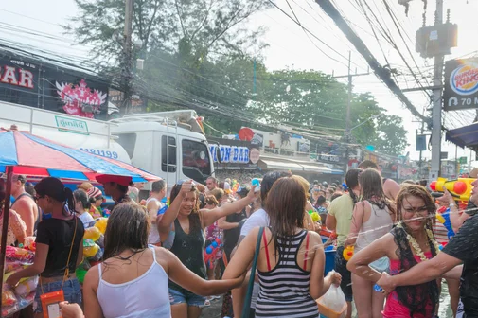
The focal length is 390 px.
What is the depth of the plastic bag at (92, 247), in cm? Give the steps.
Edges: (89, 238), (89, 257)
Physical span ≈ 18.5 cm
Span in pixels = 257 - 238 = 19 px
Depth = focal length * physical span / span in pixels = 390 * 18.5 / 19 = 379.7 cm
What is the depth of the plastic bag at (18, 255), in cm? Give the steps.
Edges: (5, 252), (33, 257)
Physical span ≈ 24.6 cm
Span in pixels = sqrt((33 - 5)^2 + (257 - 252)^2) = 28 px
Depth = focal length * physical span / span in pixels = 390 * 24.6 / 28 = 342.6 cm
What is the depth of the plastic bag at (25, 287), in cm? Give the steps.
Edges: (14, 291), (38, 277)
Physical span ≈ 24.5 cm
Span in pixels = sqrt((38 - 14)^2 + (291 - 277)^2) = 28 px
Depth = focal length * physical span / span in pixels = 390 * 24.5 / 28 = 341.2 cm
